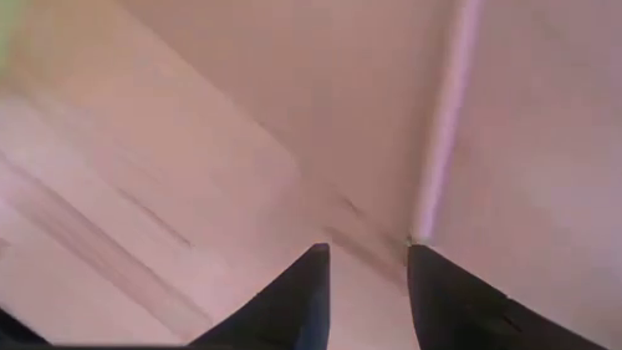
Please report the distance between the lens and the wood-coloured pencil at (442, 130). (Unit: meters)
0.146

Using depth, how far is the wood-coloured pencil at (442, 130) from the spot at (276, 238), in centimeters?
8.2

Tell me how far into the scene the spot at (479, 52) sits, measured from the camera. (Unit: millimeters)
135

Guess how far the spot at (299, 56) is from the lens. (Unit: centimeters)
14.9

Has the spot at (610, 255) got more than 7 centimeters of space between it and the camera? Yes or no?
yes

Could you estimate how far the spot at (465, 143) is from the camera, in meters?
0.145

